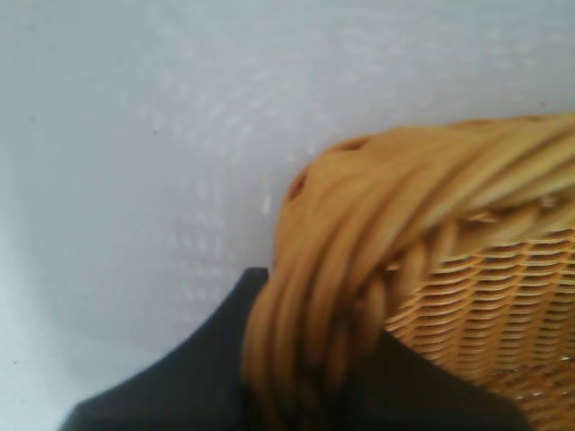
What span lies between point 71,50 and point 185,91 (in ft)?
0.107

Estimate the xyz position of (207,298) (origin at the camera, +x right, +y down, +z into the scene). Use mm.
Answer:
(-34, 37, 181)

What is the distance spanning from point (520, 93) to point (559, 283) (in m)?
0.075

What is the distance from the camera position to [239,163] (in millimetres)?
160

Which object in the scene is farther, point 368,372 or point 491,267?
point 491,267

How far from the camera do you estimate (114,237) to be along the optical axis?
0.523 feet

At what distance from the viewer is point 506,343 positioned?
193mm

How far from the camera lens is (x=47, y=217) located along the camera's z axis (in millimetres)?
150

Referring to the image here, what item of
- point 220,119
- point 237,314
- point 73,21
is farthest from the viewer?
point 220,119

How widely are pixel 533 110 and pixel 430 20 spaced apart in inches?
2.32

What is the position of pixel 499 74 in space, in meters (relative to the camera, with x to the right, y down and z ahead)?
(0.074, -0.047, 0.168)

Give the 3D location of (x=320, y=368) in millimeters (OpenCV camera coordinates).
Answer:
(5, 28, 79)

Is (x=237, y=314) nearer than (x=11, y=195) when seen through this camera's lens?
Yes

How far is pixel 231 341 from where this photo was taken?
81mm

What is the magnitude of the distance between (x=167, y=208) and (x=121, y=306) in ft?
0.142

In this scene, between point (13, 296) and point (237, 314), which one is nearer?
point (237, 314)

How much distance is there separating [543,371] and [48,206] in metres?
0.209

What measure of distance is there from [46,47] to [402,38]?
4.23 inches

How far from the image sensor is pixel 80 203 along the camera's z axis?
0.151 m

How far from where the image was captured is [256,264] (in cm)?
18.1

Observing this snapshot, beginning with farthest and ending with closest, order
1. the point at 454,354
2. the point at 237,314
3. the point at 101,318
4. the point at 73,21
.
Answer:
the point at 454,354 → the point at 101,318 → the point at 73,21 → the point at 237,314

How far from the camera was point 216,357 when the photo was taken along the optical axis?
0.247ft

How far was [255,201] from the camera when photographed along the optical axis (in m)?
0.168
